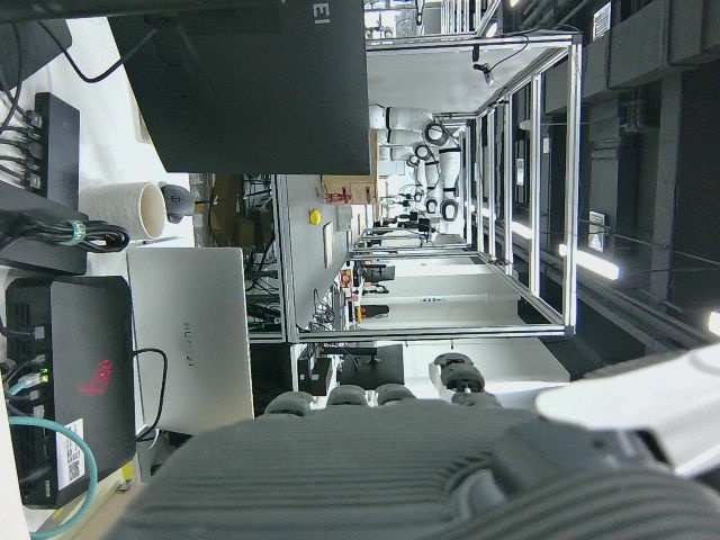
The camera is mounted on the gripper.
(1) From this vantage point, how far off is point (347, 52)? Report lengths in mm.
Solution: 653 millimeters
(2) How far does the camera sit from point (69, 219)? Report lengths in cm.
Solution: 62 centimeters
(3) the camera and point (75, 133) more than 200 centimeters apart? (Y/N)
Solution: N
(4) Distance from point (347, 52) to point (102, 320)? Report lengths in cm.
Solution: 48 centimeters
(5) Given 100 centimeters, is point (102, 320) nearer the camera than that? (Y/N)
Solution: Y
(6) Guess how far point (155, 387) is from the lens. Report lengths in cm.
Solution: 86 centimeters
